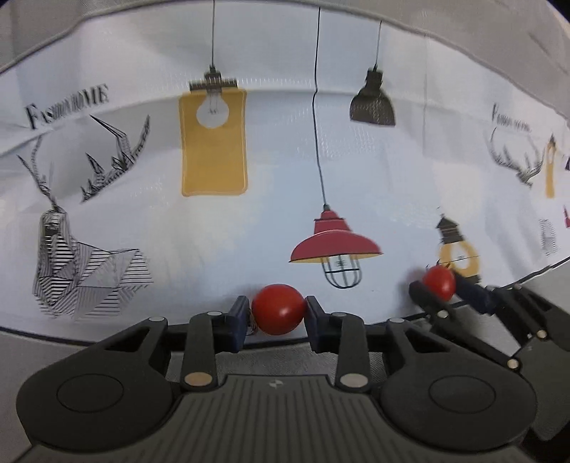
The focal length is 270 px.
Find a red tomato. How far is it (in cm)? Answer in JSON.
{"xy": [278, 307], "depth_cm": 13.7}
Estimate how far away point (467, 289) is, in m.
0.170
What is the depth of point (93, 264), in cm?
18.1
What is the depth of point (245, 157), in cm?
23.6
